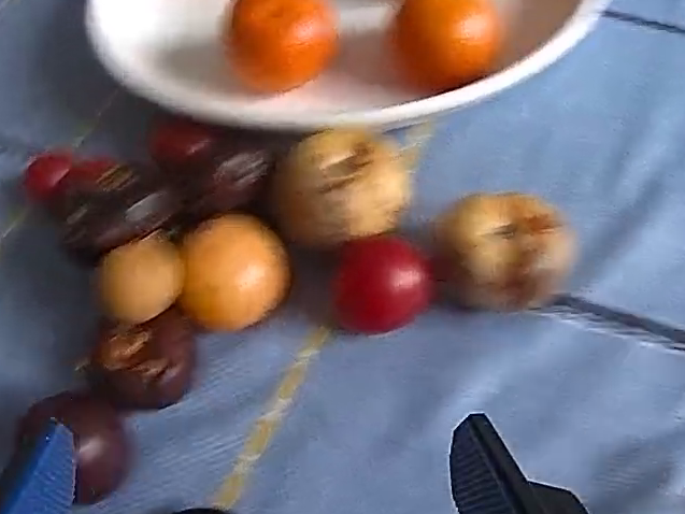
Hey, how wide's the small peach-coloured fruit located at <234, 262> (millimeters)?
~36 millimeters
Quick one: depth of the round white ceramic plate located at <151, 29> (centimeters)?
~32.0 centimeters
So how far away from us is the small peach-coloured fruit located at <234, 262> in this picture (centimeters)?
~22.1 centimeters
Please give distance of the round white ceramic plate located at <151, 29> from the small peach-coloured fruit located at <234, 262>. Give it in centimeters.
~16.1 centimeters
